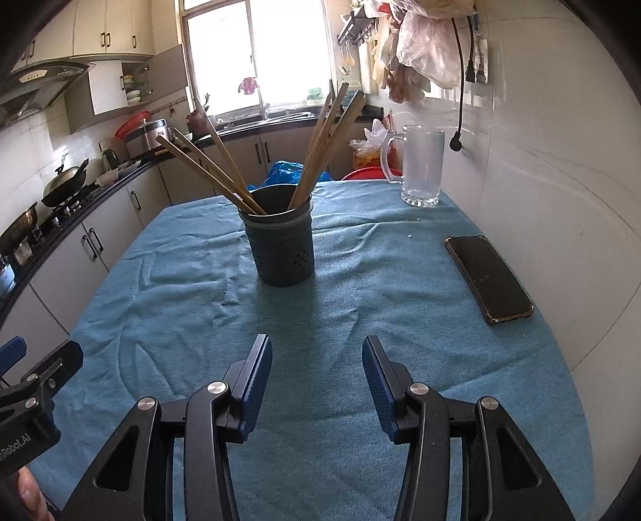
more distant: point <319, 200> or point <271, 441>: Point <319, 200>.
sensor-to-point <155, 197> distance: 126.1 centimetres.
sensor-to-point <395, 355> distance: 21.5 centimetres.
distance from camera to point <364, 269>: 30.9 centimetres.
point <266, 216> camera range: 23.1 centimetres.
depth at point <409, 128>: 37.2 centimetres.
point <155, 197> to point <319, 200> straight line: 134.3 centimetres.
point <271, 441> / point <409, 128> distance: 50.3 centimetres.
